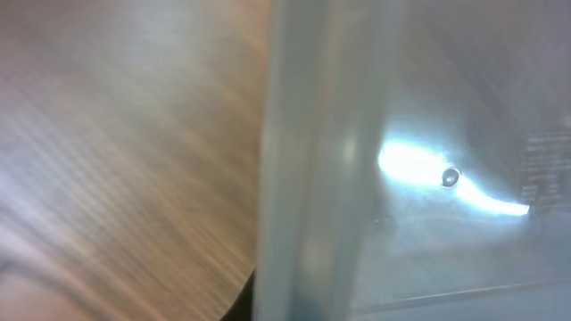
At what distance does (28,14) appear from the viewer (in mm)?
189

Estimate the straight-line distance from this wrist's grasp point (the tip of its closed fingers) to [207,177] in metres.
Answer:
0.14

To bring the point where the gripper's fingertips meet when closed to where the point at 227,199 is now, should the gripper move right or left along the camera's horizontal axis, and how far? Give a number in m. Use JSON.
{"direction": "left", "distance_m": 0.045}

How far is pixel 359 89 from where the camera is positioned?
0.25 metres

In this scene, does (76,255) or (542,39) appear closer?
(76,255)

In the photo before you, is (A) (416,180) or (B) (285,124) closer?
(B) (285,124)

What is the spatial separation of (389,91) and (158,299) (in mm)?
260

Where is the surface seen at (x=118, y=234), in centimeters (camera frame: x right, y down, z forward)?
(-12.6, 5.4, 21.6)

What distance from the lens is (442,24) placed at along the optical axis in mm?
260

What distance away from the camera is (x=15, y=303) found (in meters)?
0.21

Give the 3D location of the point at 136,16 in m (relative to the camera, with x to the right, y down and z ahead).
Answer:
(-0.105, -0.103, 0.203)

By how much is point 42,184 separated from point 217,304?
15.8 cm

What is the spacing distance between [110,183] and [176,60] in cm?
10.2

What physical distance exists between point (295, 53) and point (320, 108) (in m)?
0.05

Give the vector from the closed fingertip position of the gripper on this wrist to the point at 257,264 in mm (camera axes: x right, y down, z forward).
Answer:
(-23, 53, 148)

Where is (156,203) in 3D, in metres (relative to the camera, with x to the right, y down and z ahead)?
(-0.098, 0.032, 0.219)

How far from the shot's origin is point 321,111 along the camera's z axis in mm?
245

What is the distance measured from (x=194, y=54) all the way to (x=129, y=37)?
4.5 centimetres

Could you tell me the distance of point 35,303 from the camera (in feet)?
0.68

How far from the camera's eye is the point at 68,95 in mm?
199

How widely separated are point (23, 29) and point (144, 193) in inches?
5.21

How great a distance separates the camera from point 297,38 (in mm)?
231

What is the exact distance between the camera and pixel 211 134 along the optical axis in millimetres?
223

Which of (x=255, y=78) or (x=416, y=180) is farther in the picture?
(x=416, y=180)

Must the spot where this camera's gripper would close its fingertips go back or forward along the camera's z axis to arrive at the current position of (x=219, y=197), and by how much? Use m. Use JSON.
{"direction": "forward", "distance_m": 0.135}
